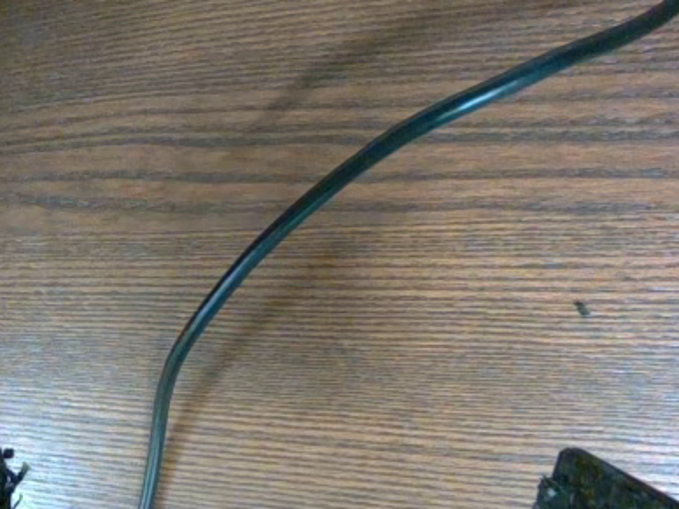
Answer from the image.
What depth would a depth sensor at the camera report for point (317, 55) in centimetres? Use a full sentence. Answer: By my estimate, point (317, 55) is 17.4 centimetres from the camera.
Please tell me the depth of the charger at (161, 390) as seen from the camera. (Unit: centimetres) Use a full sentence. Answer: The charger at (161, 390) lies at roughly 16.3 centimetres from the camera.
How far do you reckon the charger at (161, 390) is from point (279, 410) in centimetres? Use a full sentence. Answer: The charger at (161, 390) and point (279, 410) are 3.6 centimetres apart.
How far is point (566, 411) from where the picture was taken in centimetres? Use a full sentence. Answer: The range from the camera to point (566, 411) is 15.9 centimetres.
Give me the range from the camera to point (156, 109). (Unit: centimetres) Use a full sentence. Answer: The depth at point (156, 109) is 18.2 centimetres.
